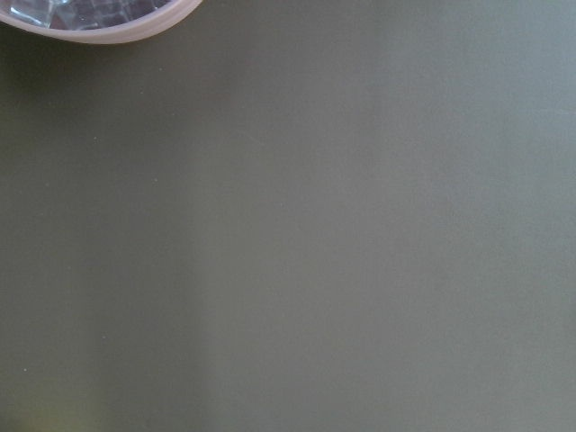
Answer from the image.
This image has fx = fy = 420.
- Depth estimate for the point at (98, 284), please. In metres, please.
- 0.348 m
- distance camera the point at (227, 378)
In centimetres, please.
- 36.1 cm
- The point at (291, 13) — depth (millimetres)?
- 336 mm
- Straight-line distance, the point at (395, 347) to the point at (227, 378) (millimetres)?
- 149 mm
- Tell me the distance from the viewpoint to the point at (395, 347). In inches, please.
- 14.4 in
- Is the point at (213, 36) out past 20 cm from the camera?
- Yes
